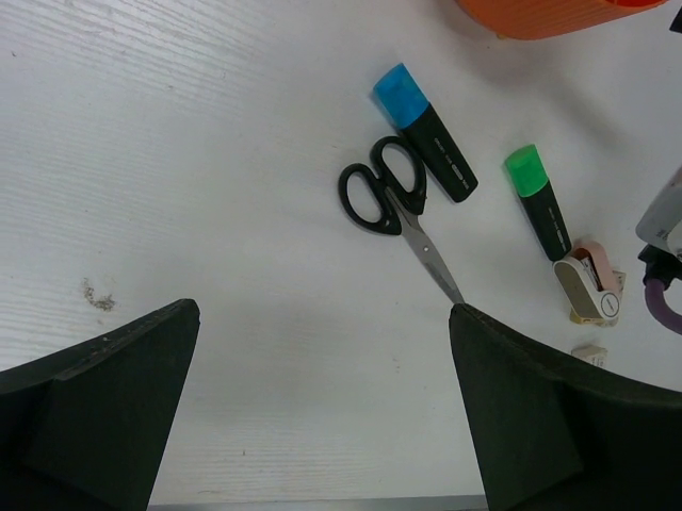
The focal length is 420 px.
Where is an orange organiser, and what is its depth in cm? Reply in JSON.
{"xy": [513, 18], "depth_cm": 24.5}
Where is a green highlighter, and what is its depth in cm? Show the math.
Location: (524, 167)
Edges: (526, 209), (555, 198)
Span in the image = sqrt((555 - 526)^2 + (209 - 198)^2) = 31 px
True span: about 2.5 cm
Depth = focal length * true span / span in the image = 420 * 2.5 / 31 = 33.9 cm
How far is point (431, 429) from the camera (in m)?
0.358
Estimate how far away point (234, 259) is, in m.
0.264
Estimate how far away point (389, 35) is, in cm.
26.8
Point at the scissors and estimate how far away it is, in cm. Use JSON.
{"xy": [401, 207], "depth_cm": 29.5}
